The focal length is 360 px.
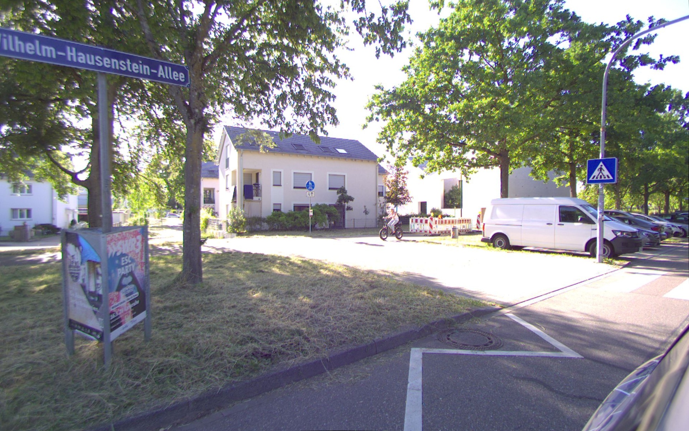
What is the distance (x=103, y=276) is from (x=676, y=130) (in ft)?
172

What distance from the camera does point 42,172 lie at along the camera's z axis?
20.2 metres

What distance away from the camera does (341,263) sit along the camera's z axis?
10105 mm

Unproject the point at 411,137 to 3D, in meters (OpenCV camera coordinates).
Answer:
(3.82, -3.77, 18.95)

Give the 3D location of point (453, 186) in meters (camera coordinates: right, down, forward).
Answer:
(17.00, -3.63, 53.45)

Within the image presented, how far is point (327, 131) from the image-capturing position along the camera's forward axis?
7569 mm

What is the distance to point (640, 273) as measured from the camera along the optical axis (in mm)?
8852

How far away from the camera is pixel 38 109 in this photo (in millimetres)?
14465

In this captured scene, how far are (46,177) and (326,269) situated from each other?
806 inches

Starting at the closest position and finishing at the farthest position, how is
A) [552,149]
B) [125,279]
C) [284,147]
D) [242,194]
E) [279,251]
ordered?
[125,279] → [279,251] → [552,149] → [242,194] → [284,147]

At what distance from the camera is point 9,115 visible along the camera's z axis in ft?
47.3

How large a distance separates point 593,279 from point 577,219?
492 centimetres

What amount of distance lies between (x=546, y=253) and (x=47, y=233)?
4589 cm

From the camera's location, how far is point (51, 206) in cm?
4009

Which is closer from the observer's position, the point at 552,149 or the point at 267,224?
the point at 552,149

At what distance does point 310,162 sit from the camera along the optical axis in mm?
34093

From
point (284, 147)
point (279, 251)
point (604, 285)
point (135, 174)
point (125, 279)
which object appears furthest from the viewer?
point (284, 147)

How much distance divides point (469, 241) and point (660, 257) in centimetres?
646

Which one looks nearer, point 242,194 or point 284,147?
point 242,194

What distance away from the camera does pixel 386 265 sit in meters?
9.91

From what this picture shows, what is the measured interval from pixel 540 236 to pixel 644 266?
3558 mm

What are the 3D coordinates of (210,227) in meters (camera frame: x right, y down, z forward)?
(-11.90, 1.46, 32.75)

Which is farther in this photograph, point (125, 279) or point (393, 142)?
point (393, 142)
